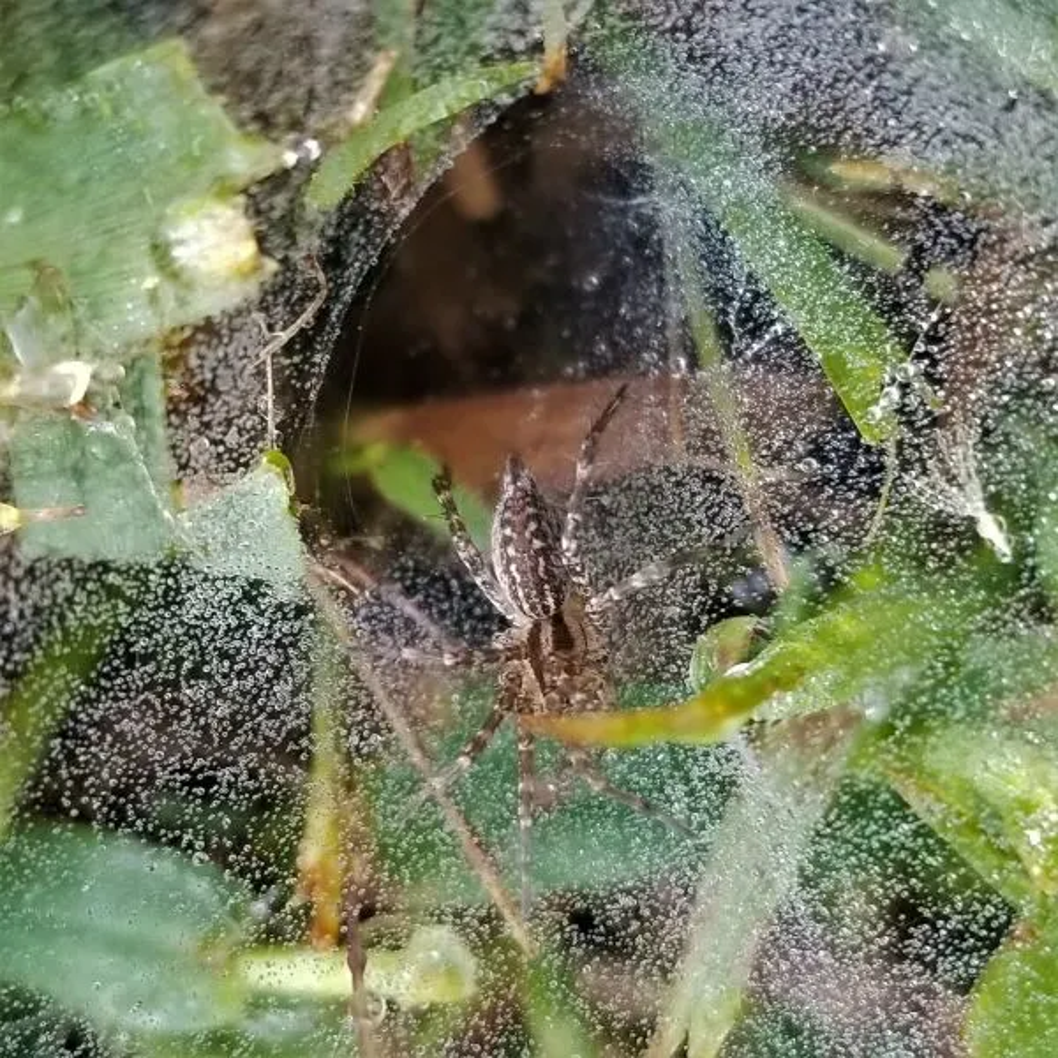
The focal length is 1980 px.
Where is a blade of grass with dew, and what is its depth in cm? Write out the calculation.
Position in the image: (804, 663)
Edge pixels: (536, 730), (988, 593)
Size in the image = √((988 − 536)² + (730 − 593)²) = 472 px
Real size ≈ 2.7 cm
Depth = focal length × real size / size in the image = 1980 × 2.7 / 472 = 11.3 cm
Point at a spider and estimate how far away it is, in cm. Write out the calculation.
Position in the image: (540, 625)
Edge pixels: (524, 916), (609, 402)
Size in the image = √((609 − 524)² + (916 − 402)²) = 521 px
Real size ≈ 3.4 cm
Depth = focal length × real size / size in the image = 1980 × 3.4 / 521 = 12.9 cm
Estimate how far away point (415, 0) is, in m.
0.121
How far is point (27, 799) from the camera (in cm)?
12.1
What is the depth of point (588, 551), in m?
0.131
